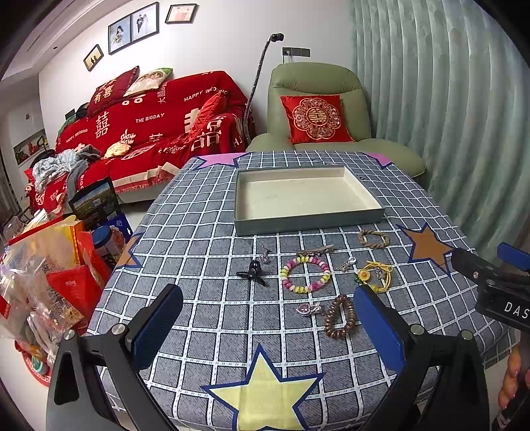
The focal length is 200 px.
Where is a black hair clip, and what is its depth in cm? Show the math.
Location: (254, 268)
Endpoints: (251, 279), (258, 261)
Size in the image = sqrt((258 - 251)**2 + (279 - 261)**2) = 19 px
True size ~ 2.9 cm
Distance from the camera = focal length * true size / size in the image = 200 * 2.9 / 19 = 30.5 cm
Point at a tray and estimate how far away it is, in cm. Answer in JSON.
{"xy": [275, 199], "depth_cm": 44.2}
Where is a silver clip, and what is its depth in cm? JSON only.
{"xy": [315, 252], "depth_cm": 31.9}
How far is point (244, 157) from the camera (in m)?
0.679
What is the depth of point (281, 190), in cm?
47.4
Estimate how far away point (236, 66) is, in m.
1.422
